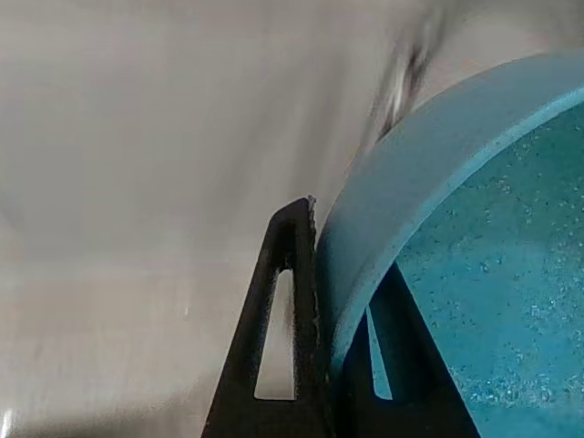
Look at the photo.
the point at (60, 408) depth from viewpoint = 40.5 cm
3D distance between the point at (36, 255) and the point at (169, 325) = 11.8 cm
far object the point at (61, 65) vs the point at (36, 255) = the point at (36, 255)
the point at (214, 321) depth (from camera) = 49.2 cm
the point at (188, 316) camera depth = 48.8 cm
